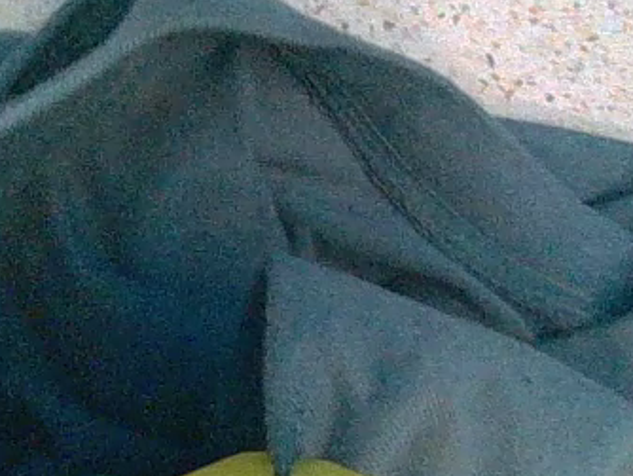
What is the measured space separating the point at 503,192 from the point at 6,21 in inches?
4.76

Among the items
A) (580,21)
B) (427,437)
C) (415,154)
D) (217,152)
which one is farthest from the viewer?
(580,21)

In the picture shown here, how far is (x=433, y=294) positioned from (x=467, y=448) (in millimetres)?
62

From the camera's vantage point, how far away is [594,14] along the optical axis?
23.2cm

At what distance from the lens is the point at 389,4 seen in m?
0.196

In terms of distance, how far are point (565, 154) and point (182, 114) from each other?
12.6cm

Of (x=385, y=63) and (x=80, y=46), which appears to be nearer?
(x=80, y=46)

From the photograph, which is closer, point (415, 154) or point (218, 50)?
point (218, 50)

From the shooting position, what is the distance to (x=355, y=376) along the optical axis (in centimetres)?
11.6

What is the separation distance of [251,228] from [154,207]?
21mm

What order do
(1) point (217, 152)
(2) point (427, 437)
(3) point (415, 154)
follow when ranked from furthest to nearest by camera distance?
(3) point (415, 154), (1) point (217, 152), (2) point (427, 437)

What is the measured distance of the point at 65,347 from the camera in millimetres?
135

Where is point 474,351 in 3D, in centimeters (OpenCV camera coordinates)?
(2.8, 2.0, 13.2)

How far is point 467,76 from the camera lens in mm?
211

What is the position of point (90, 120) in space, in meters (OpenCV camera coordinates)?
(-0.041, -0.021, 0.132)

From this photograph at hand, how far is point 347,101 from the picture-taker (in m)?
0.173

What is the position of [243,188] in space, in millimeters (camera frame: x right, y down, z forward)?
(-16, -10, 155)

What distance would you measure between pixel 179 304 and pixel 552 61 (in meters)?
0.144

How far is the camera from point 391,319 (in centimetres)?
12.7

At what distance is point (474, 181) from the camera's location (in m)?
0.182

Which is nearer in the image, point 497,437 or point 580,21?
point 497,437

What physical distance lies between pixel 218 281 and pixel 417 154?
6.1cm

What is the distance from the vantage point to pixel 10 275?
131 millimetres
